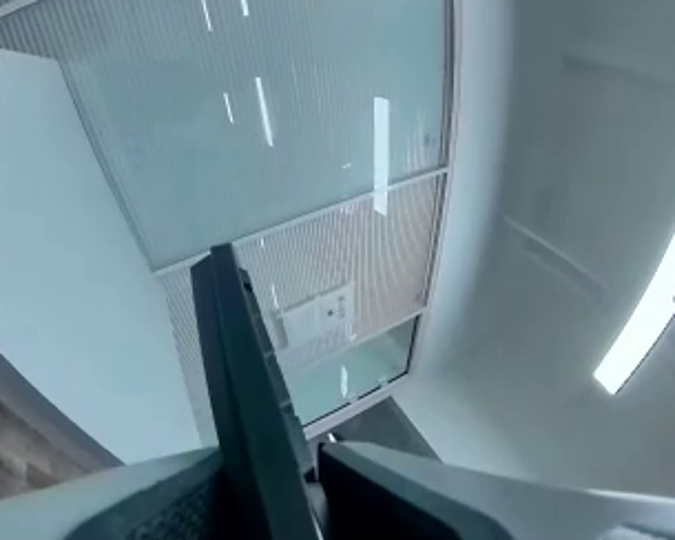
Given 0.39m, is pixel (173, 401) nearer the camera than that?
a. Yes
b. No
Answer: b
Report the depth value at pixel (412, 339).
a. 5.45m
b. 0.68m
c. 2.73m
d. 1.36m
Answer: c
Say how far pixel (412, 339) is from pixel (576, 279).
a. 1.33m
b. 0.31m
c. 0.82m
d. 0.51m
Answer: a
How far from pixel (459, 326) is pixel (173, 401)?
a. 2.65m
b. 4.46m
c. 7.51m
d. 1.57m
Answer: a
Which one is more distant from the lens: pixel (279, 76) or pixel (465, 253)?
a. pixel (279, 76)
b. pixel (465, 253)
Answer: b
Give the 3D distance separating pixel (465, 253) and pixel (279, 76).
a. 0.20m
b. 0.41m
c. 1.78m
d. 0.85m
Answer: c
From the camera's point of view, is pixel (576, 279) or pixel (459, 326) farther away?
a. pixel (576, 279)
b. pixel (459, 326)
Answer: b
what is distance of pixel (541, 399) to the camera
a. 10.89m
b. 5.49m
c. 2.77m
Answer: c
